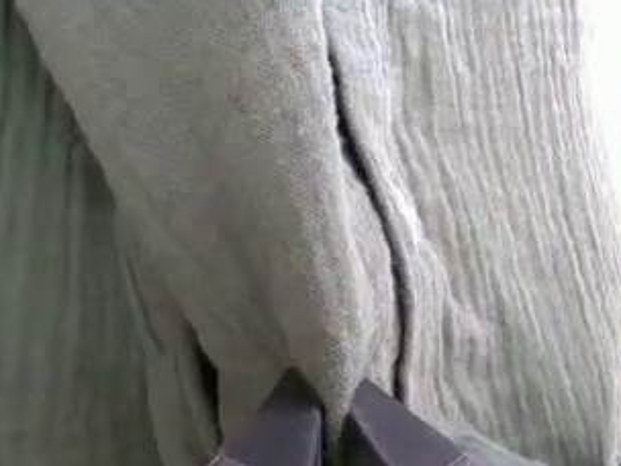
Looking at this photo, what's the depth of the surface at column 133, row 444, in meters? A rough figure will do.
0.12 m

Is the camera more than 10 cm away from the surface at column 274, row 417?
No

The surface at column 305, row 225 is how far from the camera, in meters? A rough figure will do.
0.11 m

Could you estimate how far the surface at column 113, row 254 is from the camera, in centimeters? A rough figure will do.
13 cm

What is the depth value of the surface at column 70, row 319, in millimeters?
119 mm

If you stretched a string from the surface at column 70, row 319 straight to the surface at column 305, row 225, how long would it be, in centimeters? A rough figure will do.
5 cm

